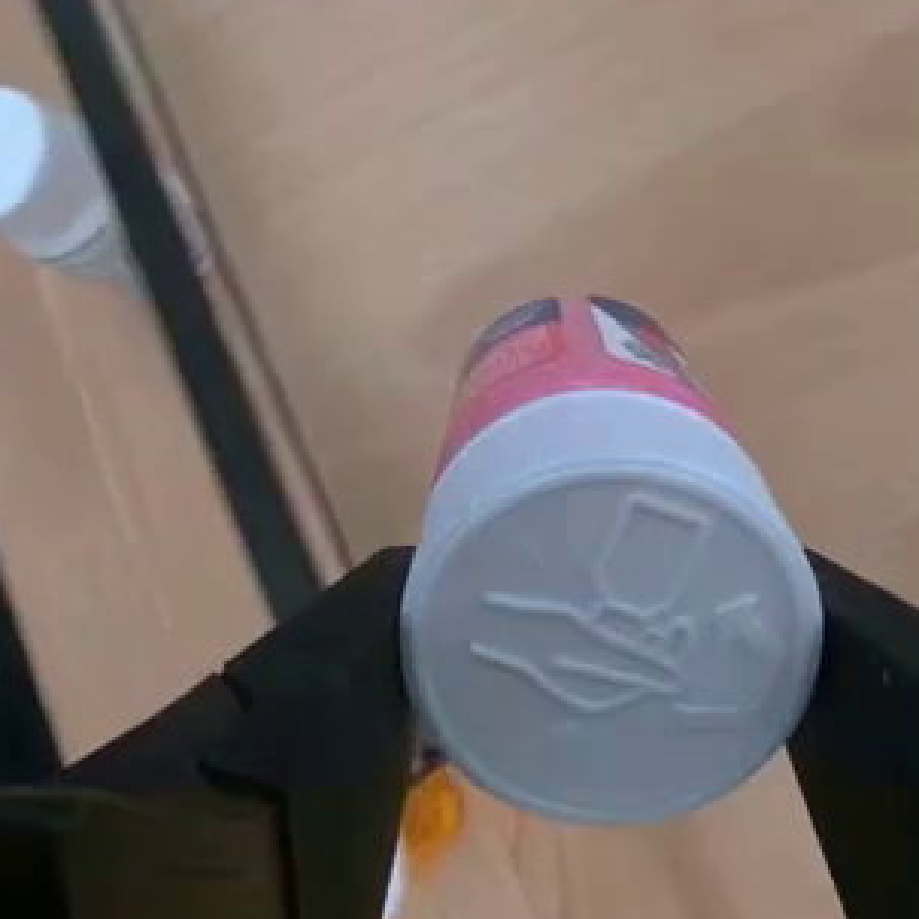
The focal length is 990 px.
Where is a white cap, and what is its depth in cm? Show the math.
Pixel: (611, 592)
Endpoints: (612, 392), (612, 820)
Size in the image = 820 − 392 = 428 px
Physical size ≈ 4.1 cm
Depth = focal length × physical size / size in the image = 990 × 4.1 / 428 = 9.5 cm
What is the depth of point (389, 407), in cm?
19.7
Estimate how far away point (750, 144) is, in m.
0.185
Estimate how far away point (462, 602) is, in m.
0.088
